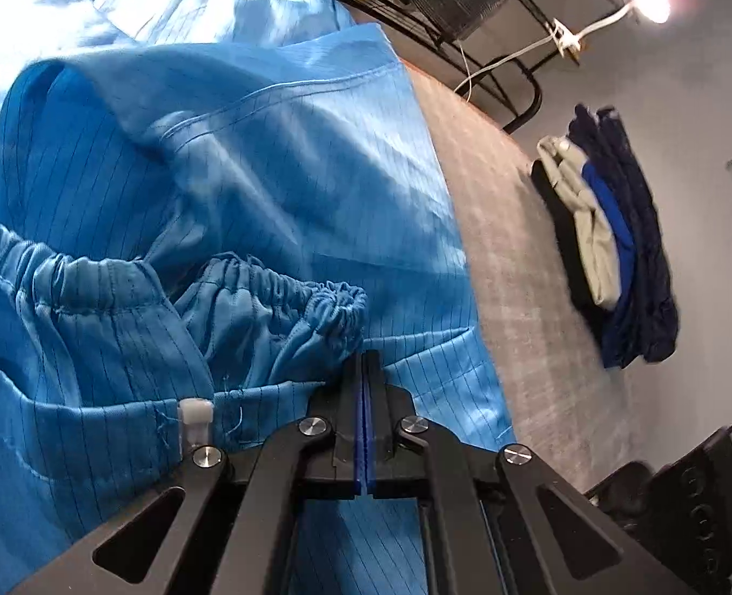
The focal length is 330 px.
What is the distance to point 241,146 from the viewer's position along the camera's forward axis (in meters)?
0.100

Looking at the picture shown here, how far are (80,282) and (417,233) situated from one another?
128 millimetres

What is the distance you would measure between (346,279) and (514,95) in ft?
4.409

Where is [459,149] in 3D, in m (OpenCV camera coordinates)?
(0.085, -0.131, 0.270)

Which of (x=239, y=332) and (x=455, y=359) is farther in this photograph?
(x=455, y=359)

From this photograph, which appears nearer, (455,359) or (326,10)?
(455,359)

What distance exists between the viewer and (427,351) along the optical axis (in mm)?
138

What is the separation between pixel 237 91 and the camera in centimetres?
9.7

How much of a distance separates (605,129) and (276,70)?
16.16 inches

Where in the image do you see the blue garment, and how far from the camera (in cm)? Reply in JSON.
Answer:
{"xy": [253, 161], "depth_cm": 10.3}

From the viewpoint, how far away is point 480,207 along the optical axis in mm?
247

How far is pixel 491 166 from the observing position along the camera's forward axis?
0.308 metres

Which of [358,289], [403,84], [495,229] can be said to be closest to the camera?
[358,289]

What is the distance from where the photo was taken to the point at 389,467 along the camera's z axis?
7.3cm

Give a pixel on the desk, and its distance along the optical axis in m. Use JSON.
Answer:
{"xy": [512, 269], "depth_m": 0.244}

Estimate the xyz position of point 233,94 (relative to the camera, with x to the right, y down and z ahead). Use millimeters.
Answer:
(-47, -72, 96)

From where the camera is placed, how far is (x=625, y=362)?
0.351 metres

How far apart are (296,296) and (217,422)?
4.7cm

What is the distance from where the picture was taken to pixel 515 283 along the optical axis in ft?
0.780
